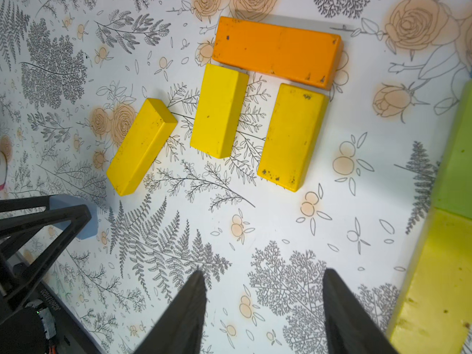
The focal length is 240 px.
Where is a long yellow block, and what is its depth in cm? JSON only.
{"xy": [154, 123], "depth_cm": 20.3}
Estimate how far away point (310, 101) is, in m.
0.14
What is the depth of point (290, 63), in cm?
15.0
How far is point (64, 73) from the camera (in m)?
0.29
